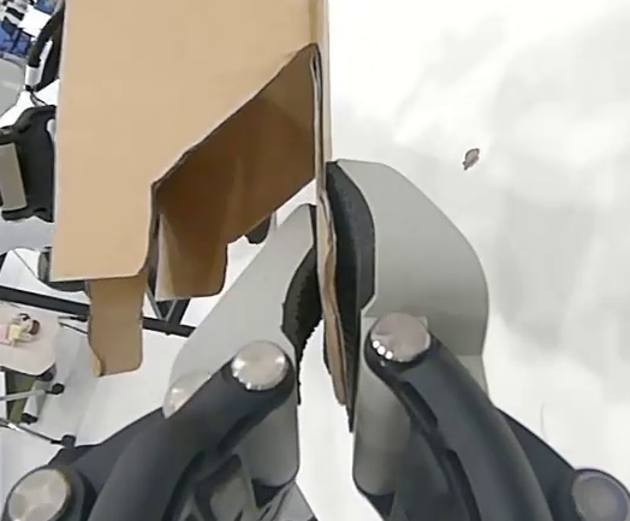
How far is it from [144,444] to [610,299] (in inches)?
9.38

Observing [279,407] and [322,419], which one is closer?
[279,407]

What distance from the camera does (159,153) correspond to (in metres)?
0.117

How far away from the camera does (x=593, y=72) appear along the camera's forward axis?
289mm

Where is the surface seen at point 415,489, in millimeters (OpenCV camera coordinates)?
(13, 32, 83)

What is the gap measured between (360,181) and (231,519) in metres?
0.059

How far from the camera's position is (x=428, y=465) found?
0.257 ft

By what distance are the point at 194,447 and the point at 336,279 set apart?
0.043 m

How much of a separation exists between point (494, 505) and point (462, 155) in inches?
12.25

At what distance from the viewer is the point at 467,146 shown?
14.02 inches

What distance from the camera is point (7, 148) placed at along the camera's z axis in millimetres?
226

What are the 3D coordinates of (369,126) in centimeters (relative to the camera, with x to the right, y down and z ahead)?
(3.9, -9.7, 44.7)

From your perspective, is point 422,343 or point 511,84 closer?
point 422,343

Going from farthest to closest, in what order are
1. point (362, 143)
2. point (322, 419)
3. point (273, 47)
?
point (362, 143), point (322, 419), point (273, 47)

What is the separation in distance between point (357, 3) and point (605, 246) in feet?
1.123

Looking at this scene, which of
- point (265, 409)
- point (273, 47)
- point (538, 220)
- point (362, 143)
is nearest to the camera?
point (265, 409)

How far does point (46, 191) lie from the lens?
0.247 meters

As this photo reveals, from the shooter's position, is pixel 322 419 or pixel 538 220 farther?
pixel 322 419

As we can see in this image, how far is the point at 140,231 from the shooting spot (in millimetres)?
119

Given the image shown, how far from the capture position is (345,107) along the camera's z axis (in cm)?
48.0

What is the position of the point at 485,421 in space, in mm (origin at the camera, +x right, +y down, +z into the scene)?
(21, 21, 75)

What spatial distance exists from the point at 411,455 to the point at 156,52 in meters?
0.091

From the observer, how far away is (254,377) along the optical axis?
84 mm
